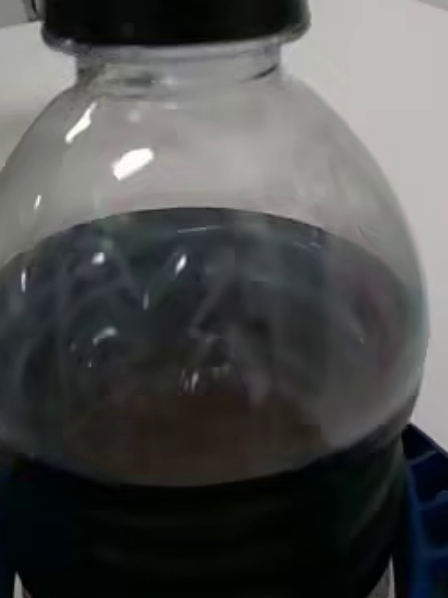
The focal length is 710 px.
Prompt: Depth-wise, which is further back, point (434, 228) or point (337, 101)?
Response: The farther one is point (337, 101).

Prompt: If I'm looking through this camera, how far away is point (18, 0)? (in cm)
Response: Depth: 140.1 centimeters.

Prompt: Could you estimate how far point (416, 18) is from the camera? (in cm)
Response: Around 61.2 centimeters.

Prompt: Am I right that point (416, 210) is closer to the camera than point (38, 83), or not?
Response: yes

